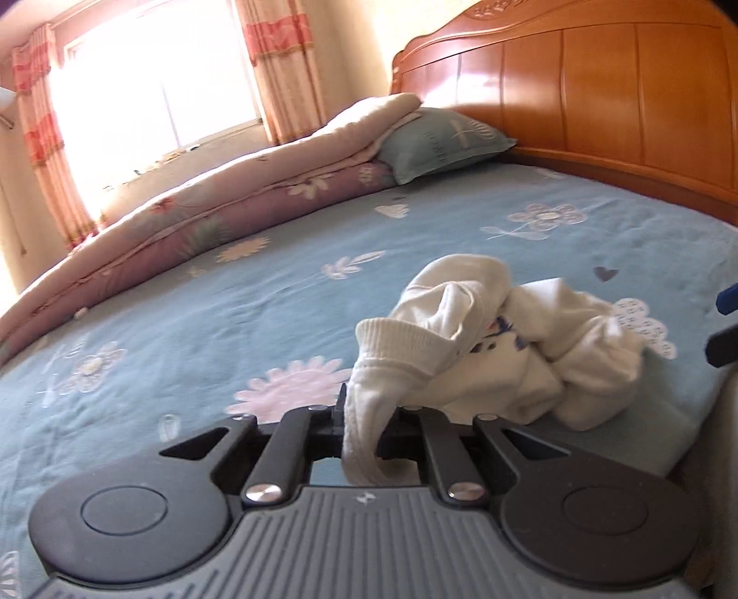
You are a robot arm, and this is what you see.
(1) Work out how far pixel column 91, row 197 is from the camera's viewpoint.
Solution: Somewhere near 180.7 cm.
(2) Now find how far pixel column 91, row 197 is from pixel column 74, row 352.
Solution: 201.4 cm
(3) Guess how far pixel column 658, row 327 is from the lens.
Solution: Depth: 28.8 cm.
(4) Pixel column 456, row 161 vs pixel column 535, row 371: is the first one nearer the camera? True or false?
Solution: False
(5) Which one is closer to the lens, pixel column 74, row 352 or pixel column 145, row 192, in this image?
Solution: Pixel column 74, row 352, by the look of it.
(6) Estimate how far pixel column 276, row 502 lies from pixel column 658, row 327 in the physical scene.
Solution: Looks like 42.2 cm.
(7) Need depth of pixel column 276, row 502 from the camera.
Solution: Around 5.8 cm.
